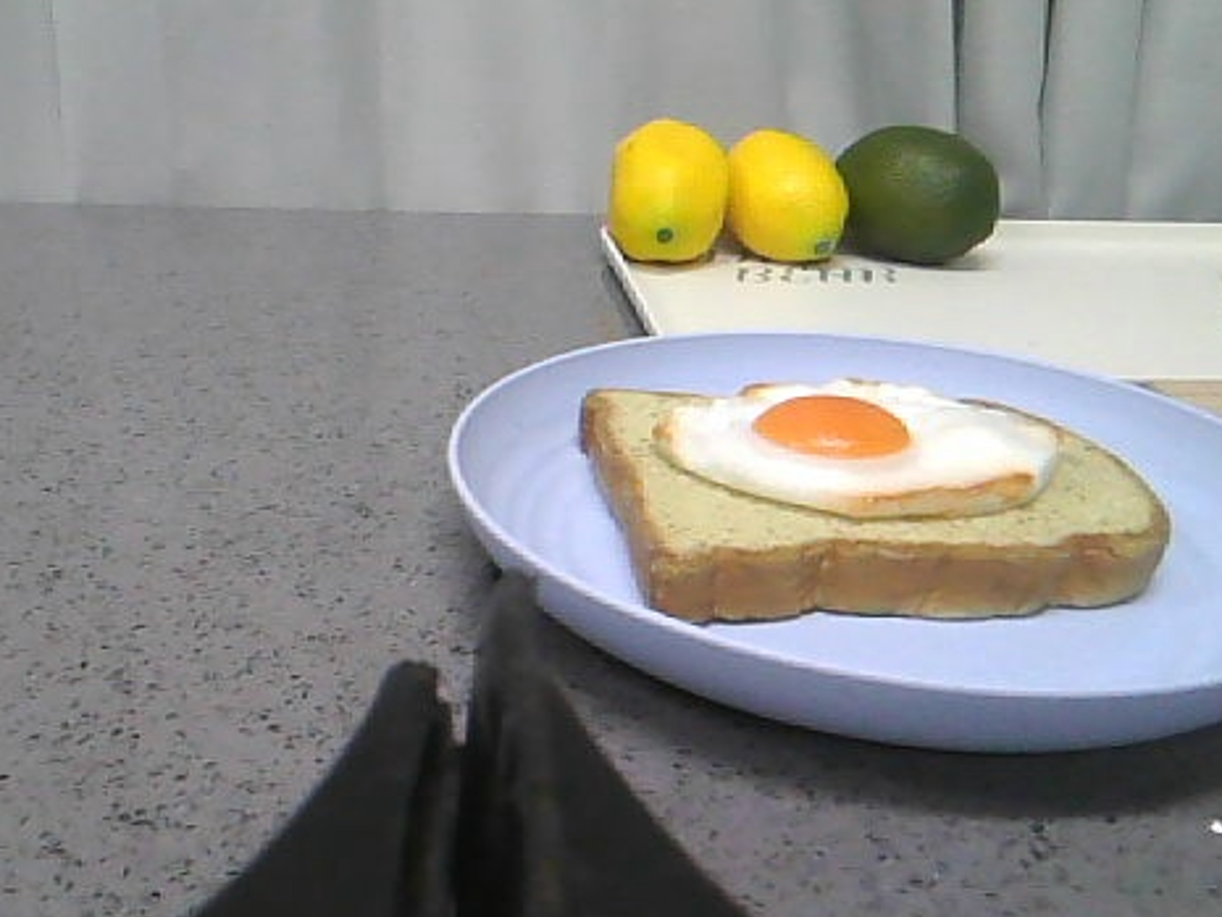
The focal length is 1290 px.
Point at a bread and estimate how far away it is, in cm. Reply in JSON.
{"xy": [718, 550], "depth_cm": 30.4}
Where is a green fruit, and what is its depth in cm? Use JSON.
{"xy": [921, 187], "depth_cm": 63.1}
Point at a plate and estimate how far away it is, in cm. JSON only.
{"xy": [1220, 634], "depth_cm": 30.6}
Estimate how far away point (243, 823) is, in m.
0.247
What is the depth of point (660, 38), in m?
0.739
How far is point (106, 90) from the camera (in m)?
0.740
